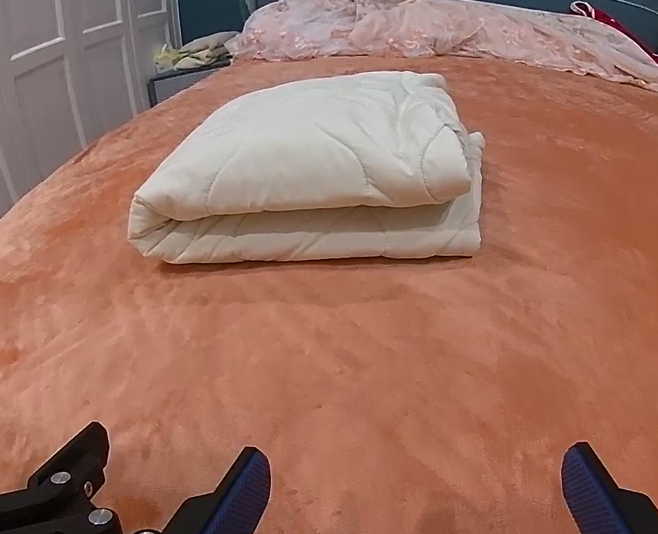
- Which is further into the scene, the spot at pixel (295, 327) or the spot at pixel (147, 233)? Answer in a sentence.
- Of the spot at pixel (295, 327) and the spot at pixel (147, 233), the one with the larger depth is the spot at pixel (147, 233).
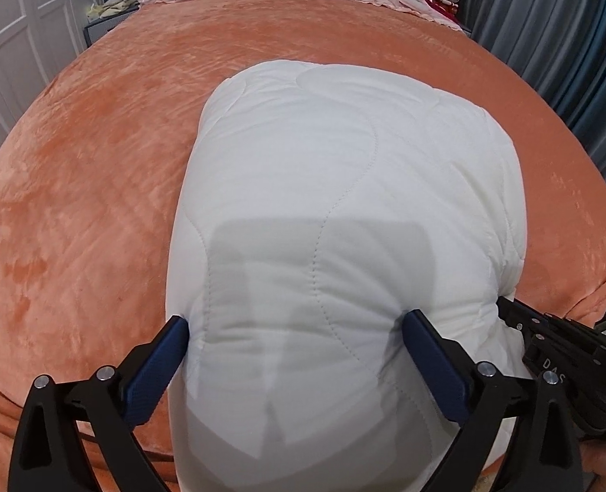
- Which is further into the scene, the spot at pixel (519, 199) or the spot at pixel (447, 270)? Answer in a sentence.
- Of the spot at pixel (519, 199) and the spot at pixel (447, 270), the one with the larger depth is the spot at pixel (519, 199).
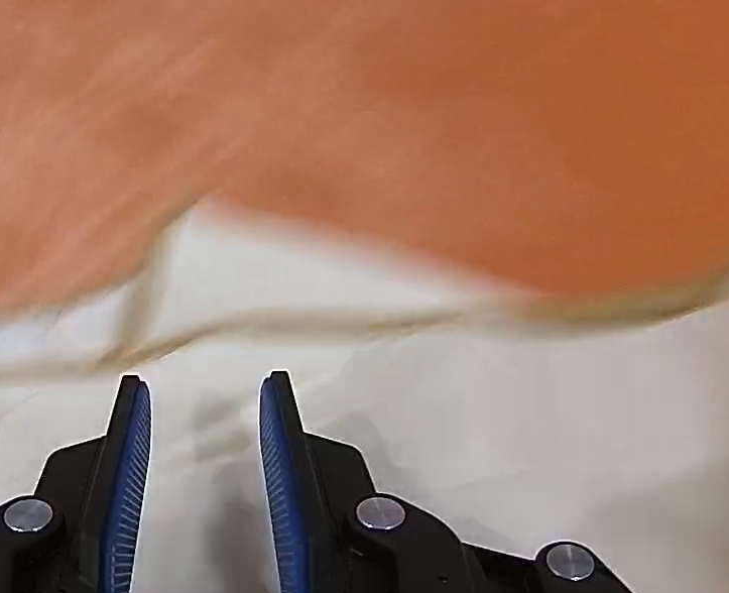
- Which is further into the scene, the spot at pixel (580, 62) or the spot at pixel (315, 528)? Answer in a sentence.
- Of the spot at pixel (580, 62) and the spot at pixel (315, 528), the one with the larger depth is the spot at pixel (580, 62).
